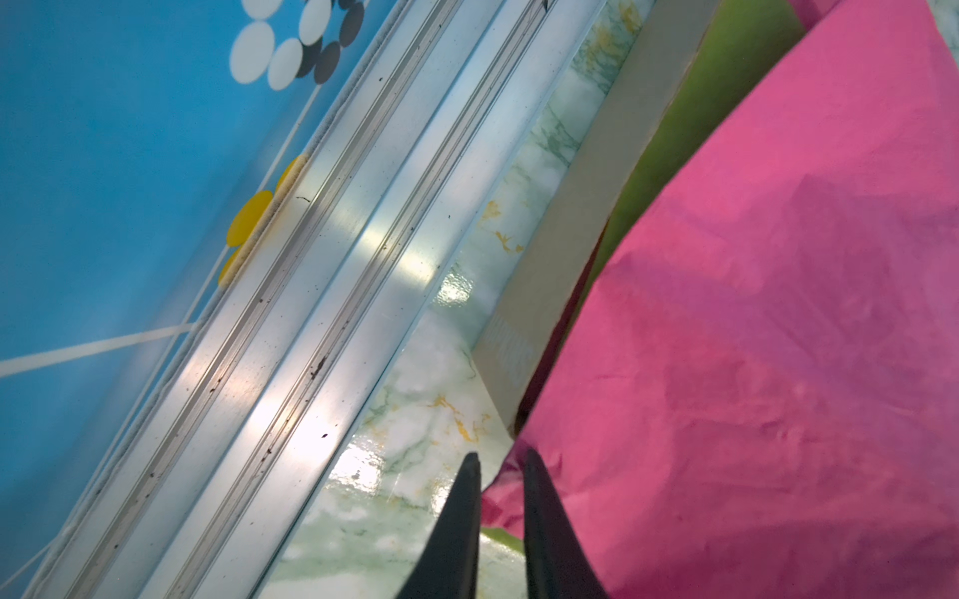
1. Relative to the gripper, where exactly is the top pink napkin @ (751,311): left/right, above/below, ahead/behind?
74 millimeters right, 37 millimeters up, 21 millimeters forward
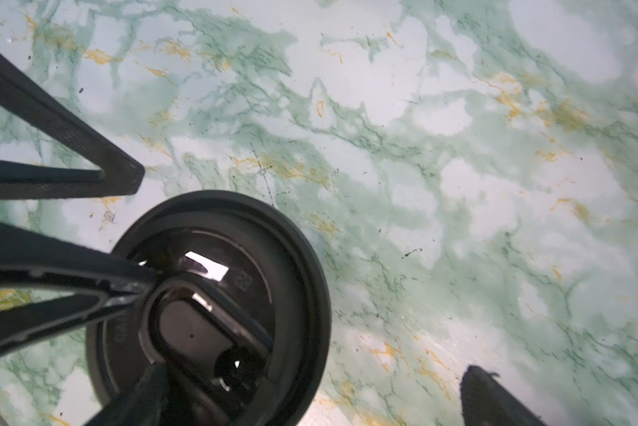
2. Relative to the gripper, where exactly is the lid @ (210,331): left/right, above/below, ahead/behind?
30 millimeters left, 14 millimeters up, 7 millimeters forward
